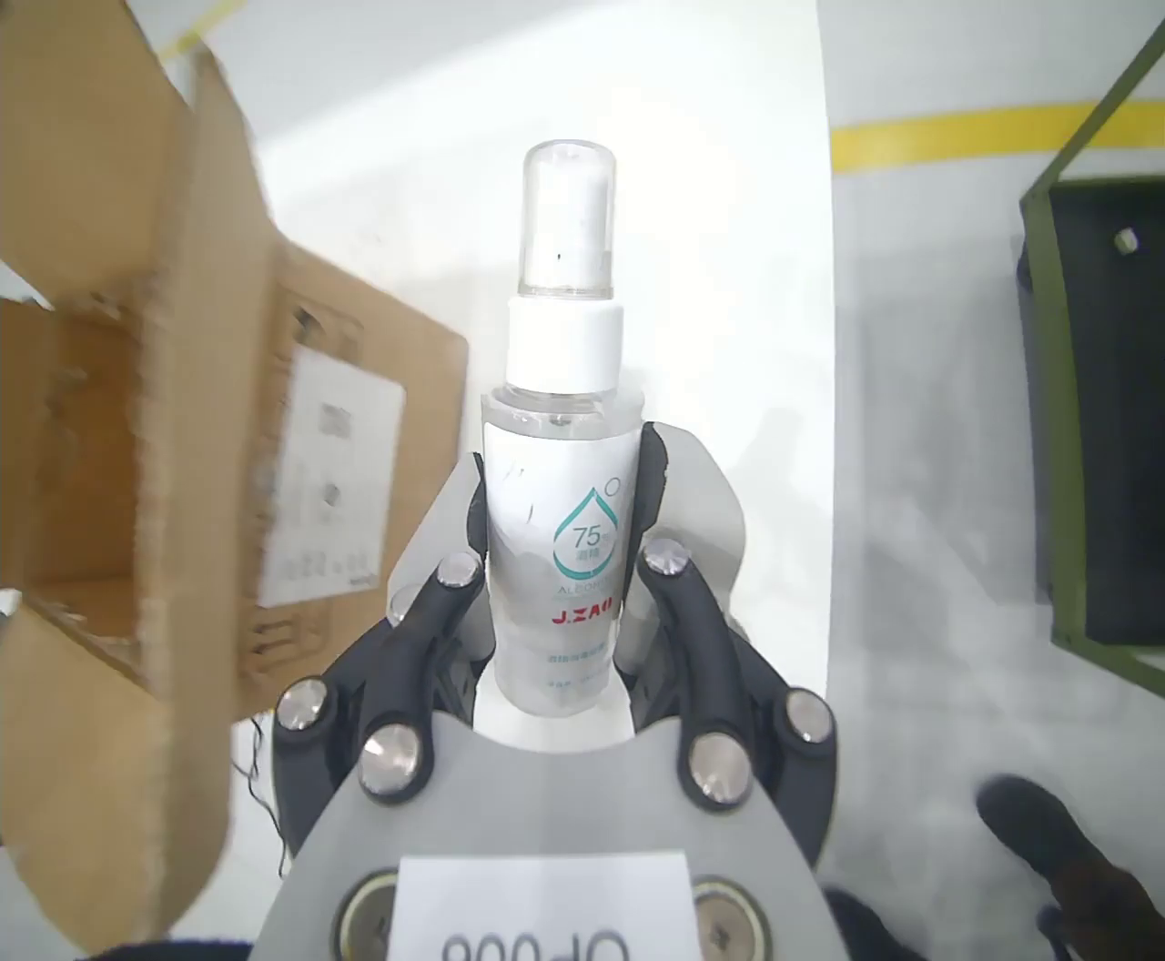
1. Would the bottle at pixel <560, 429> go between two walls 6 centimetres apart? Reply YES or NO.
YES
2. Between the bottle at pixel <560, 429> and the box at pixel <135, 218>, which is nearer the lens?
bottle
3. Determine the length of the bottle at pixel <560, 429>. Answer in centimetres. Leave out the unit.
14.1
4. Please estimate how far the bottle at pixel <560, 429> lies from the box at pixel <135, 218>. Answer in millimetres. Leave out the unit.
280
